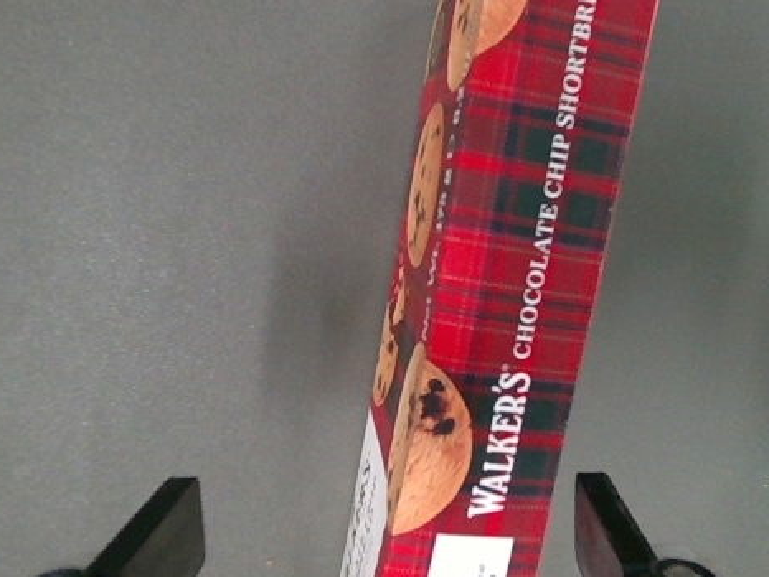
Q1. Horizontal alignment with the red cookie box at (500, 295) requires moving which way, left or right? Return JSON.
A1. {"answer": "right"}

